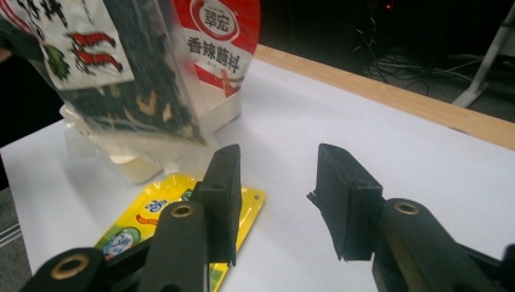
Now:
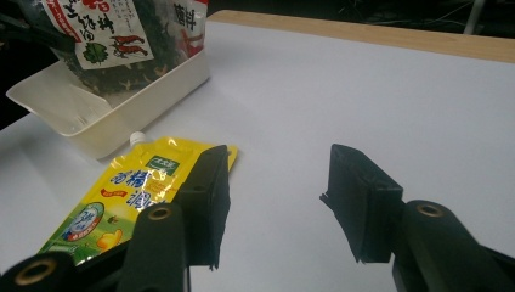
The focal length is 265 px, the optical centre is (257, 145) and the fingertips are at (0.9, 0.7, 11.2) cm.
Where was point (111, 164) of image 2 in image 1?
[145, 189]
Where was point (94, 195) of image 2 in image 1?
[129, 219]
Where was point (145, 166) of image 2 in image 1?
[178, 198]
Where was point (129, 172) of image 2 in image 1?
[163, 201]
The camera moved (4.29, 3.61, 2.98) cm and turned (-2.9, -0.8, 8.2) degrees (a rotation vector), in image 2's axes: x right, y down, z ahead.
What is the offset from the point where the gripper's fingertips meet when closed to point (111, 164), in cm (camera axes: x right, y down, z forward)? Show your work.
Same point in image 1: (145, 189)
Lens distortion: small
Without the rotation = (145, 189) rotated by (2.9, 0.8, -8.2) degrees = (157, 190)
Shift in x = 157 − 111 = 46 px
Pixels from centre = 157 − 257 = -100 px
Depth = (focal length × move right − pixels from centre × move ahead) ÷ shift = (265 × 4.29 − (-100) × 2.98) ÷ 46 = (1136.85 − (-298)) ÷ 46 = 1434.85 ÷ 46 = 31.2 cm
Right of the camera ≈ -17.3 cm
Down from the camera ≈ 2.3 cm
From the fingertips = (right, down, depth) − fingertips = (-17.3, 2.3, 31.2) − (0.9, 0.7, 11.2) = (-18.2, 1.6, 20.0) cm
If I closed now, would that point be between the fingertips? no
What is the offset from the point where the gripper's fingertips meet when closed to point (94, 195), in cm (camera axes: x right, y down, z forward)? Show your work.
Same point in image 1: (129, 219)
Lens distortion: small
Without the rotation = (129, 219) rotated by (2.9, 0.8, -8.2) degrees = (146, 221)
Shift in x = 146 − 94 = 52 px
Pixels from centre = 146 − 257 = -111 px
Depth = (focal length × move right − pixels from centre × move ahead) ÷ shift = (265 × 4.29 − (-111) × 2.98) ÷ 52 = (1136.85 − (-330.78)) ÷ 52 = 1467.63 ÷ 52 = 28.2 cm
Right of the camera ≈ -17.5 cm
Down from the camera ≈ 5.3 cm
From the fingertips = (right, down, depth) − fingertips = (-17.5, 5.3, 28.2) − (0.9, 0.7, 11.2) = (-18.4, 4.6, 17.0) cm
If I closed now, would that point be between the fingertips? no
